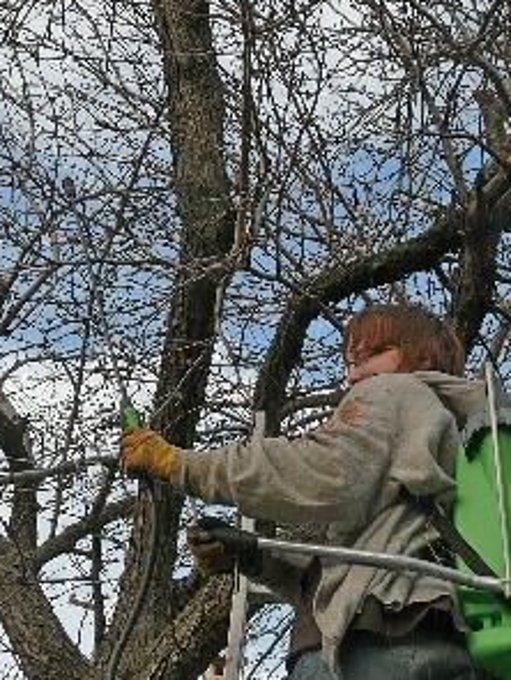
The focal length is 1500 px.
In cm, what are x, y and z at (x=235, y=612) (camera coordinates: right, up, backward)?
(-5, -63, -349)

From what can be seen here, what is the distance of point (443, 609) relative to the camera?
106 inches

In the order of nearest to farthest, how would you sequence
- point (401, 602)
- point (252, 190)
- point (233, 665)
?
point (401, 602) → point (233, 665) → point (252, 190)

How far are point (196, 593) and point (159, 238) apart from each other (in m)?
1.23

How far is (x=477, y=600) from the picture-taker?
2577mm

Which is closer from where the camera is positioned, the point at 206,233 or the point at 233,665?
the point at 233,665

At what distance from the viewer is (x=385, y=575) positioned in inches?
106

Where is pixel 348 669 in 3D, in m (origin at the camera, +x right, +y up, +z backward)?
(0.17, -0.59, -2.68)

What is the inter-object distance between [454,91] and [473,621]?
7.74 ft

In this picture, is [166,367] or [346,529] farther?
[166,367]

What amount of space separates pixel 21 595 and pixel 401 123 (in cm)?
204

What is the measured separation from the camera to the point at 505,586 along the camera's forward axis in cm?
247

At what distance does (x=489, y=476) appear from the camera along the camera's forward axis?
272cm

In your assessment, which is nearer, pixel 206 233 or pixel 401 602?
pixel 401 602

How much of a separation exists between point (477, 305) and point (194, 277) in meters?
0.88

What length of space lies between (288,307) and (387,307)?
5.00 feet

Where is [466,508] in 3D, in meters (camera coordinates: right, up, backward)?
(0.38, -0.30, -2.70)

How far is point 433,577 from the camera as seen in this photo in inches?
101

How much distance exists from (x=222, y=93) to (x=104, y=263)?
92cm

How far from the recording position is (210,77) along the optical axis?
17.5 ft

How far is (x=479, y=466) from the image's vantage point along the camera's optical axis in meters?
2.74

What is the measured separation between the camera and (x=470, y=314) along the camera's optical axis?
468 centimetres

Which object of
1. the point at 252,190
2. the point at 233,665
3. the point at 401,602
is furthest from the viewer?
the point at 252,190
